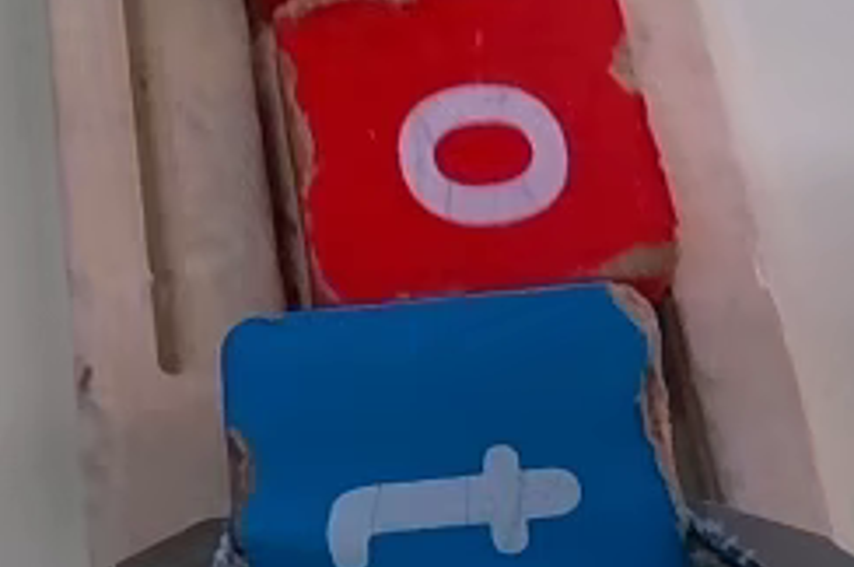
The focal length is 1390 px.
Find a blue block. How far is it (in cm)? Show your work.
Position in the image: (460, 519)
Edge pixels: (244, 542), (669, 497)
Size in the image = √((669 - 244)² + (542 - 497)²) = 427 px
Actual size ≈ 3.0 cm
Depth = focal length · actual size / size in the image = 1390 · 3.0 / 427 = 9.8 cm
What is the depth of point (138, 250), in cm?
12.7
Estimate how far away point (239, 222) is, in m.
0.127
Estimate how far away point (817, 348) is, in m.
0.125
